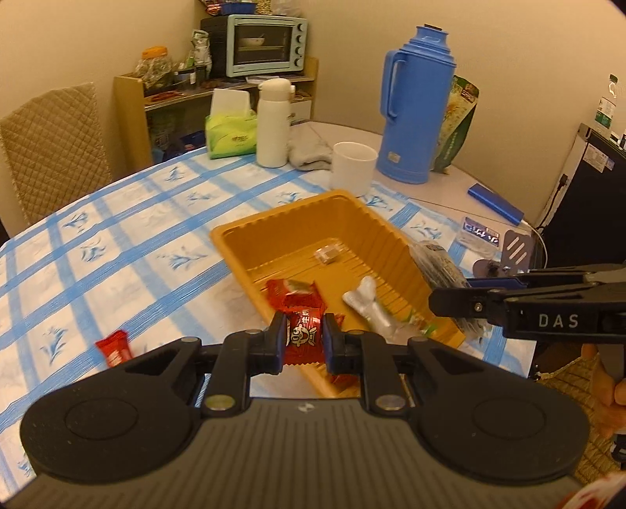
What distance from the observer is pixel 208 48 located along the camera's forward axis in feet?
3.375

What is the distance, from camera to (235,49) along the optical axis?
1016 millimetres

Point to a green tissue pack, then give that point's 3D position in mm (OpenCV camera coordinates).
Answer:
(231,135), at (-164, -249, 601)

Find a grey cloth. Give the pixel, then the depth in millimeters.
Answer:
(309, 151), 616 millimeters

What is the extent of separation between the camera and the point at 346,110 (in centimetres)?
131.9

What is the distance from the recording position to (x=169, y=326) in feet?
1.004

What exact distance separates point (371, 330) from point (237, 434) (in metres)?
0.298

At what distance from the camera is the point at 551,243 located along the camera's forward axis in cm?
59.8

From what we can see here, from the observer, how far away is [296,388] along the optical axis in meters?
0.271

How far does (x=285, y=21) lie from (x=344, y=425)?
1.492 meters

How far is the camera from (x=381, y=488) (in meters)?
0.035

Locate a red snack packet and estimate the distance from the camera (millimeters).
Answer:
(302,340), 140 millimeters

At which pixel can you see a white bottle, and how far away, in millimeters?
(273, 122), 544 millimeters

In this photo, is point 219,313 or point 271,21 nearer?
point 219,313

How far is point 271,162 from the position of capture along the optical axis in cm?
60.1

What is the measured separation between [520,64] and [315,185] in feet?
3.021

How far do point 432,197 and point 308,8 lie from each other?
1.245 m

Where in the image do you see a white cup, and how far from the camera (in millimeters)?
(352, 167), 495 millimeters

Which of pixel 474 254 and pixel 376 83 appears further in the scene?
pixel 376 83

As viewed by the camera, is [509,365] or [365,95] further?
[365,95]

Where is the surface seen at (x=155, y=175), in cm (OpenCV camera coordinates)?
(-32.3, -15.6, 55.6)

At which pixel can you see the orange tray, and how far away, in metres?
[235, 235], 0.349 metres

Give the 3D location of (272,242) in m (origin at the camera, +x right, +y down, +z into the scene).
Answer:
(-0.044, -0.007, 0.387)
